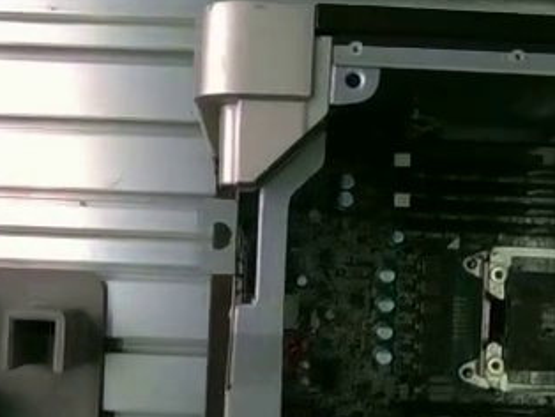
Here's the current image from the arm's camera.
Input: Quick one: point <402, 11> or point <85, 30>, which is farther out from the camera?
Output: point <85, 30>
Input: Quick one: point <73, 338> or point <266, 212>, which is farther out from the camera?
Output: point <73, 338>
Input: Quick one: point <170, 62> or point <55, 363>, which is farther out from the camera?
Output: point <170, 62>
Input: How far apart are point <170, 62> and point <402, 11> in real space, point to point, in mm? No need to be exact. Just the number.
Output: 199
